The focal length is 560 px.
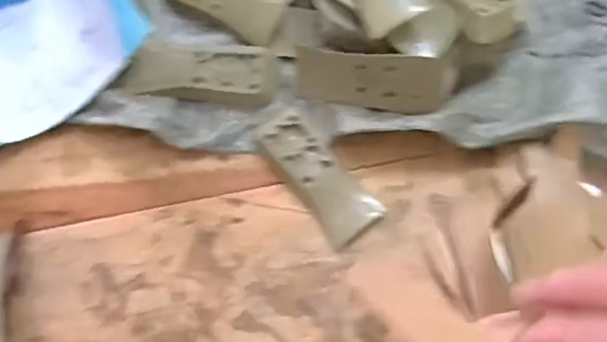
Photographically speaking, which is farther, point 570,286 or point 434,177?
point 434,177

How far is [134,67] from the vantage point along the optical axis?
1.297 feet

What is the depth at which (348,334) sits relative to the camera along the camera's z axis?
36.5cm

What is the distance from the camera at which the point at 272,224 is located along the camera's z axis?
390 mm

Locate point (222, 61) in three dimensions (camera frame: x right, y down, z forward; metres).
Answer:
(-0.059, -0.080, 0.411)

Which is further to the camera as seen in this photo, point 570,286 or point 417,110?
point 417,110

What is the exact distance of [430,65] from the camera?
378 millimetres

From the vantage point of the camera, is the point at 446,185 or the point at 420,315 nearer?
the point at 420,315

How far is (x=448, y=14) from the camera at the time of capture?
380 mm

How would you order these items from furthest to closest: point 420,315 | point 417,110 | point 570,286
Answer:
1. point 417,110
2. point 420,315
3. point 570,286

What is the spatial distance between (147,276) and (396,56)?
22.3 cm

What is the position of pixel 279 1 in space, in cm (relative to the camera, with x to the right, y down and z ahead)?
(-1.8, -12.5, 41.8)

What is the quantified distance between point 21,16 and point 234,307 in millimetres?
287

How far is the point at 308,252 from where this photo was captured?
0.38 m

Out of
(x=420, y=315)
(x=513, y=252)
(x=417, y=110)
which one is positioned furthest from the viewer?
(x=417, y=110)

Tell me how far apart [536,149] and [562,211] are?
1.86 inches

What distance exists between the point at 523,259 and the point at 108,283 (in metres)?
0.27

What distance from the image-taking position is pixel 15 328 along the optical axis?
35.7cm

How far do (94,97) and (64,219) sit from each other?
90 millimetres

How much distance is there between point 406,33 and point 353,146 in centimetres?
9.1

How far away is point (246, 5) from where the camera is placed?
42.1 centimetres

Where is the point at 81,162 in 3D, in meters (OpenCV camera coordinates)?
(-0.163, -0.006, 0.414)

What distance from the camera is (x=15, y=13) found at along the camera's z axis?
0.45 m
